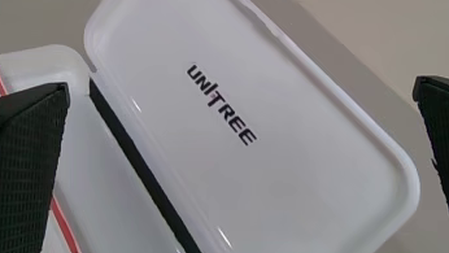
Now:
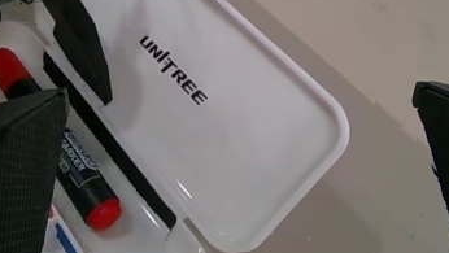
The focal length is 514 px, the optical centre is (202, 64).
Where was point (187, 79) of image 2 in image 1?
[235, 116]
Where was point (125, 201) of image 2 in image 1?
[160, 247]
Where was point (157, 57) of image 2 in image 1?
[204, 89]
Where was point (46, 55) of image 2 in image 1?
[91, 81]
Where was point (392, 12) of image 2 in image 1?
out of view
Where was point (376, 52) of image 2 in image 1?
out of view
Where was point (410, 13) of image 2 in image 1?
out of view
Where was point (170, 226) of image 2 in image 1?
out of view
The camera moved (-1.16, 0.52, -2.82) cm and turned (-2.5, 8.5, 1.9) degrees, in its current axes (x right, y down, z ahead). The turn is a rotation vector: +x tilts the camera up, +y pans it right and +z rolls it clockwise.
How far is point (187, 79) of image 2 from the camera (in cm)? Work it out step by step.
In image 1: (235, 116)
Lens distortion: small
Without the rotation = (235, 116) rotated by (2.5, -8.5, -1.9) degrees = (160, 94)
Disparity in x = 160 - 187 = -27 px
Pixels from centre = 160 - 202 = -42 px
Depth = (focal length * move right - pixels from centre * move ahead) / disparity = (514 * (-1.16) - (-42) * (-2.82)) / (-27) = (-596.24 - 118.44) / (-27) = -714.68 / (-27) = 26.5 cm
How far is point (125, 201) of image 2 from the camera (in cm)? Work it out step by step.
In image 1: (160, 247)
Lens distortion: small
Without the rotation = (160, 247) rotated by (2.5, -8.5, -1.9) degrees = (89, 228)
Disparity in x = 89 - 125 = -36 px
Pixels from centre = 89 - 202 = -113 px
Depth = (focal length * move right - pixels from centre * move ahead) / disparity = (514 * (-1.16) - (-113) * (-2.82)) / (-36) = (-596.24 - 318.66) / (-36) = -914.9 / (-36) = 25.4 cm
